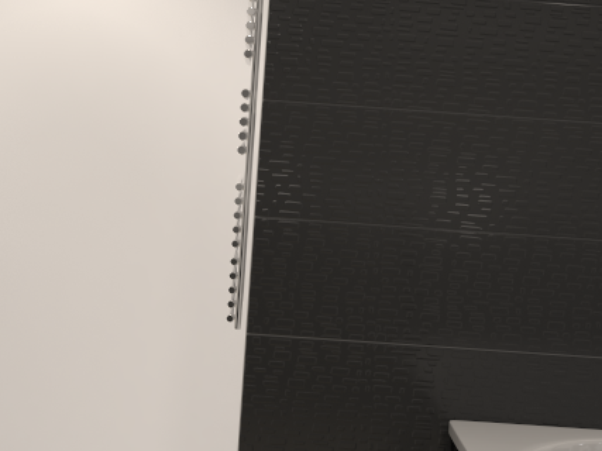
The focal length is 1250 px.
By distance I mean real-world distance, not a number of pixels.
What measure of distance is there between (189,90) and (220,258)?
570mm

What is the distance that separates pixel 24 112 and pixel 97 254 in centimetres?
53

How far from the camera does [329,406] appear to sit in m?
3.04

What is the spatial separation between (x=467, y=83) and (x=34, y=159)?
1743 millimetres

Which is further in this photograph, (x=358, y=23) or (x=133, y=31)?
(x=133, y=31)

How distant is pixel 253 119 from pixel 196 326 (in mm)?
1343

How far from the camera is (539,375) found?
3051 millimetres

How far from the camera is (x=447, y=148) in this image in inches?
118

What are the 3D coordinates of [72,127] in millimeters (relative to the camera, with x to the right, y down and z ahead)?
(-763, -327, 4145)

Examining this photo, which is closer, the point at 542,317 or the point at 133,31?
the point at 542,317

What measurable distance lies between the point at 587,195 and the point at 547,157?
131mm

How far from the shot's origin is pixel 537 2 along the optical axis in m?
2.97

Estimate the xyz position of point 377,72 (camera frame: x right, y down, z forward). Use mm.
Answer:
(182, -366, 2972)

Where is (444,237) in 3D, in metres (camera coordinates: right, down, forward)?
(0.34, 0.03, 3.01)

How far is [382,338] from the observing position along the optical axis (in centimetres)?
303

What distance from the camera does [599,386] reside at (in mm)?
3057

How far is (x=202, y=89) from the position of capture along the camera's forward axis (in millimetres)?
4146

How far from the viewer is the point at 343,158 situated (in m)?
2.99

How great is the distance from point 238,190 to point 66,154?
128 centimetres

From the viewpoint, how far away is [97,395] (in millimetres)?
4225

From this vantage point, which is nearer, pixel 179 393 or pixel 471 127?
pixel 471 127
